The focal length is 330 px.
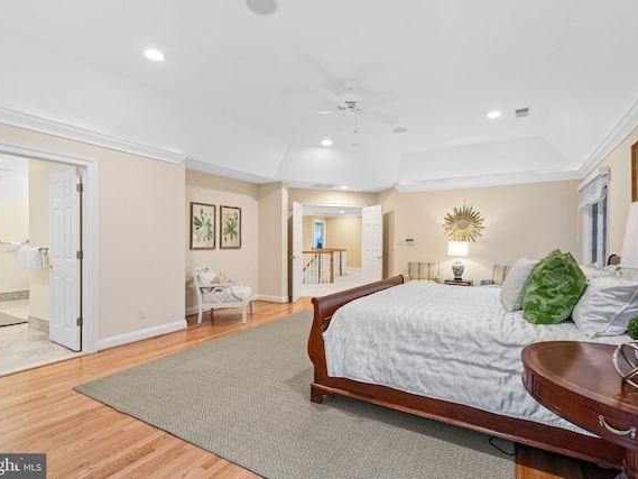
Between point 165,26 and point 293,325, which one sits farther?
point 293,325

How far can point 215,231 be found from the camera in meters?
5.93

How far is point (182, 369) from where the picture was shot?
3269 mm

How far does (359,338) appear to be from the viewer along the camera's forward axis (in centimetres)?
244

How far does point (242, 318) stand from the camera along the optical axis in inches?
204

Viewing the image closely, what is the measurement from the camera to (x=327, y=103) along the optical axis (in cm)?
394

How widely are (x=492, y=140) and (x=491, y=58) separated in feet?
8.55

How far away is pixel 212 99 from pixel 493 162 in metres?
4.55

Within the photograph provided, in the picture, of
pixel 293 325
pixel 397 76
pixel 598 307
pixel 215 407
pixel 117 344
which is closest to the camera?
pixel 598 307

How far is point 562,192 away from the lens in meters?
5.44

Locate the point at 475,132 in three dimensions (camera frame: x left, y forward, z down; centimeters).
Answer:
(-231, 482, -157)

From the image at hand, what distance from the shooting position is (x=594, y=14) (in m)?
2.19

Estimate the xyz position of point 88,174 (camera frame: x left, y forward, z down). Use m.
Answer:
(2.50, 3.66, -0.70)

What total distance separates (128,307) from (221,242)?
2.18 meters

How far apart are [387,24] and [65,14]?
7.72ft

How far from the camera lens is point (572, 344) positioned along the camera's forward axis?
1.58 meters

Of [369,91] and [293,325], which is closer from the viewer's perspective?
[369,91]

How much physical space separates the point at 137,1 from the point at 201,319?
3.86 m

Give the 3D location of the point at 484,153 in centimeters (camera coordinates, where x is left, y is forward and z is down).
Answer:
(-280, 551, -145)

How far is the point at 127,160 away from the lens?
4.01 meters

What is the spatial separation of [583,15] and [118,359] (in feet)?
16.4

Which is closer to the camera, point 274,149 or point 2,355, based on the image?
point 2,355

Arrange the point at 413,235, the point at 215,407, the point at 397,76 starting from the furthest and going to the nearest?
the point at 413,235 > the point at 397,76 > the point at 215,407
